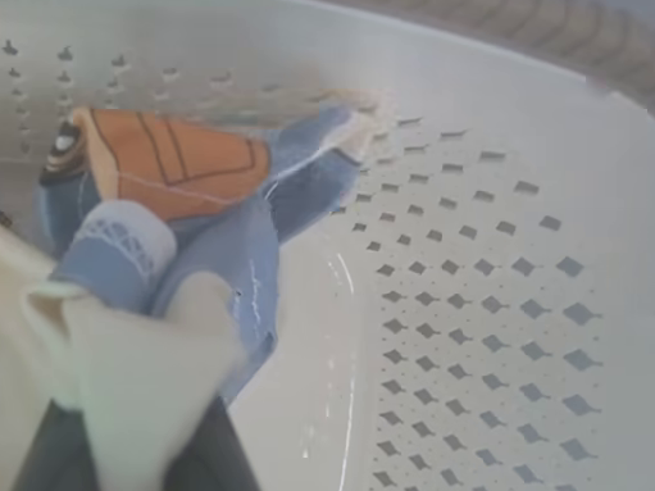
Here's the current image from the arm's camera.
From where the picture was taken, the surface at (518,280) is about 0.188 metres away.
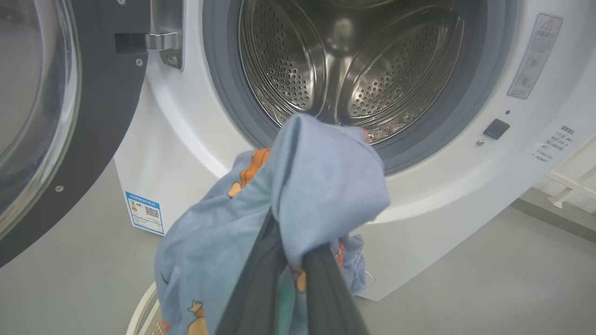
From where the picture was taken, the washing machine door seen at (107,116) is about 0.210 metres away.
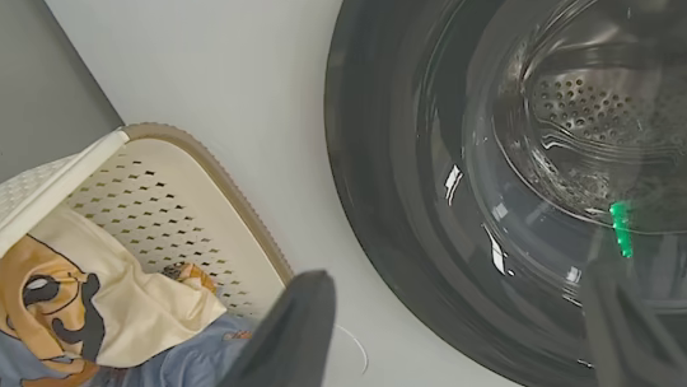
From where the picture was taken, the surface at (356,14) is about 0.394 metres away.
